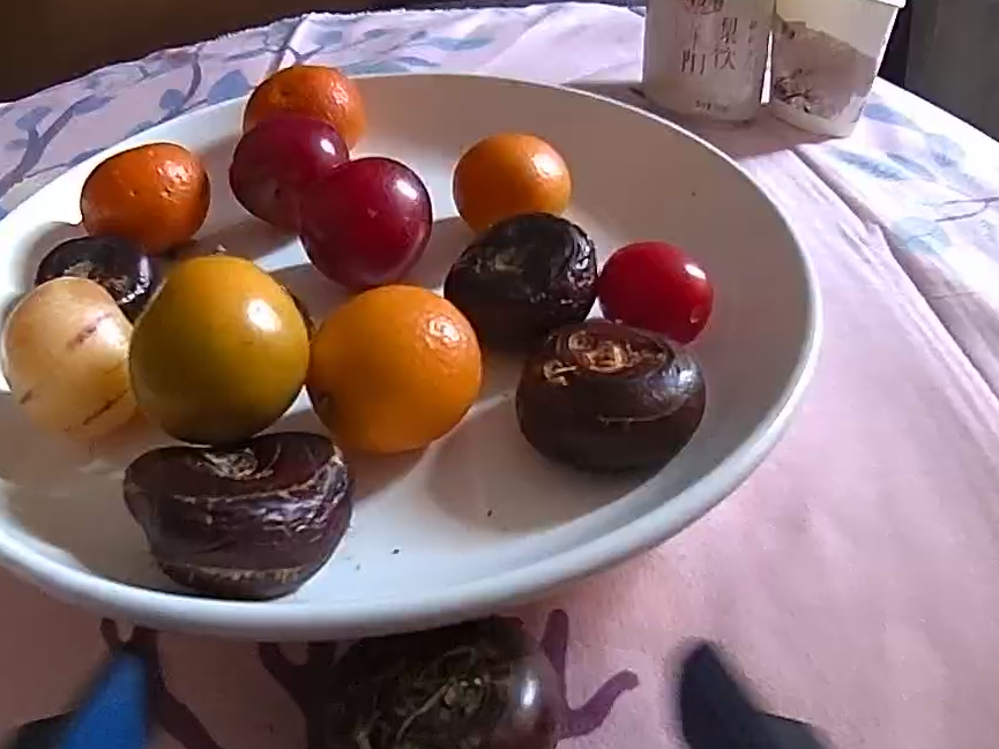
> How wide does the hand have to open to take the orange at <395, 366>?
Best guess: 0.037 m.
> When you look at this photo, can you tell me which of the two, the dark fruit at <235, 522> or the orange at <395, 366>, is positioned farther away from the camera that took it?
It's the orange.
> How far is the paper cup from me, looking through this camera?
It's 0.254 m away.
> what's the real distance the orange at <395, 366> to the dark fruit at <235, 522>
Estimated: 0.047 m.
